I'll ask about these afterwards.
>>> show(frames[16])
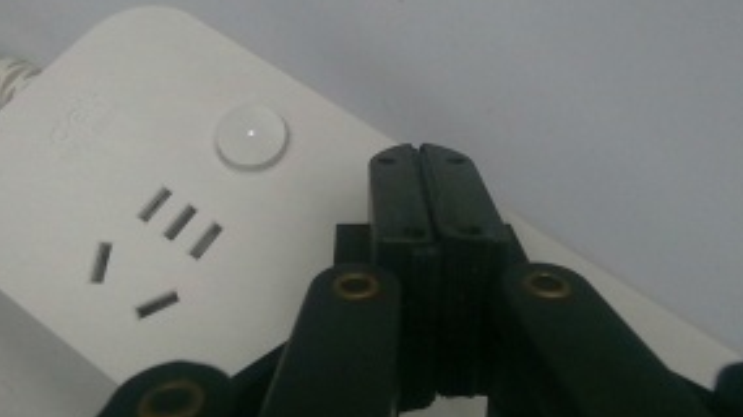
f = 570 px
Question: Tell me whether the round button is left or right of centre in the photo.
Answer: Left

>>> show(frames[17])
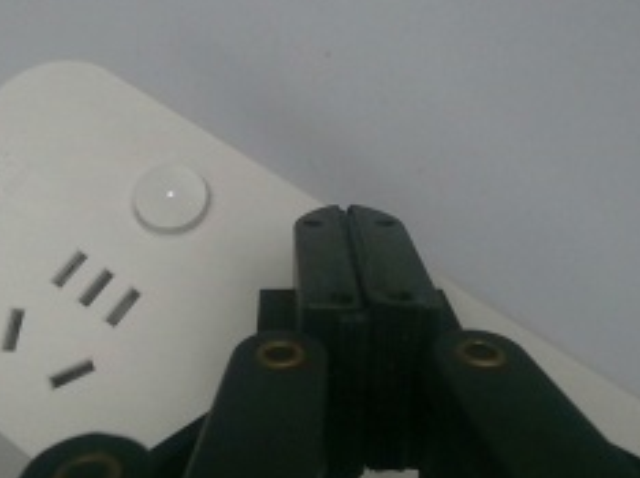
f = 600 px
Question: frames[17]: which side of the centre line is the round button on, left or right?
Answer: Left

